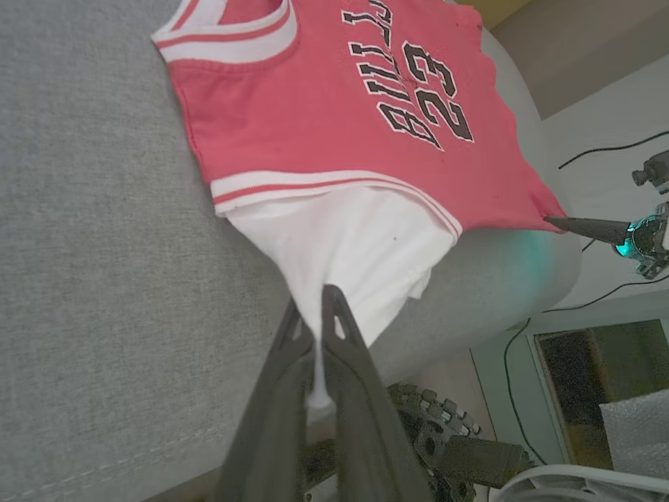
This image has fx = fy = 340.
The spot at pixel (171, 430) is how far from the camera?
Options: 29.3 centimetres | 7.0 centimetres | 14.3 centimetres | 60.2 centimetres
14.3 centimetres
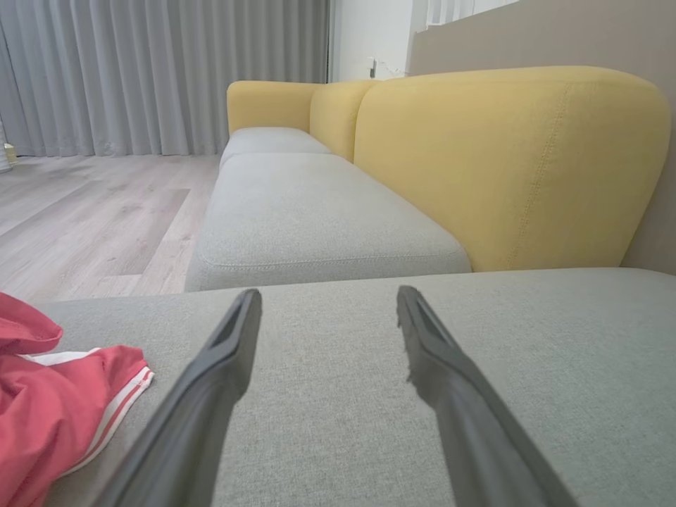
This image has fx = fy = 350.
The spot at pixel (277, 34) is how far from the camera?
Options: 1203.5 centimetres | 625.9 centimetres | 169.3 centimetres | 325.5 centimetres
325.5 centimetres
